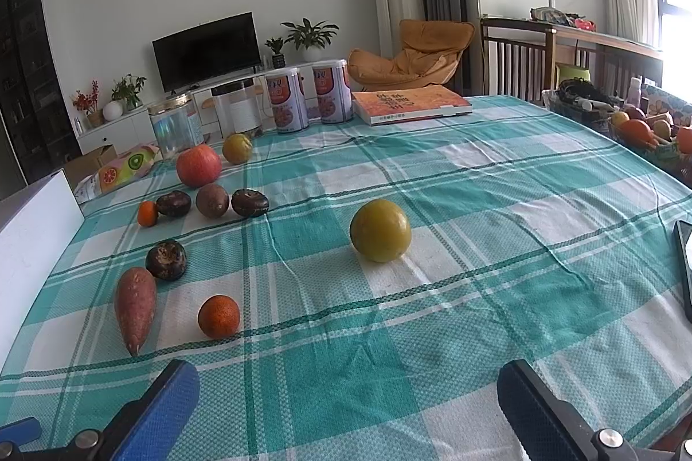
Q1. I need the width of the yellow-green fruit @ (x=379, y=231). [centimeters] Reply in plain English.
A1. The real-world width of the yellow-green fruit @ (x=379, y=231) is close to 4.9 centimeters.

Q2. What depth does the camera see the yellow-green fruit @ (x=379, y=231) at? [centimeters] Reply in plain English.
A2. From the lens, the yellow-green fruit @ (x=379, y=231) is about 27.2 centimeters away.

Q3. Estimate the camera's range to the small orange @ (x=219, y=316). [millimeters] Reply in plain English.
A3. The small orange @ (x=219, y=316) appears at a camera distance of 233 millimeters.

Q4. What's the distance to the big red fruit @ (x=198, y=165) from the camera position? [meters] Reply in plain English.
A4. The depth of the big red fruit @ (x=198, y=165) is 0.455 meters.

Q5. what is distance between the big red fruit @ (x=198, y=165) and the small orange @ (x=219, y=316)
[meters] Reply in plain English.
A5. Measured point to point, the big red fruit @ (x=198, y=165) and the small orange @ (x=219, y=316) are 0.308 meters apart.

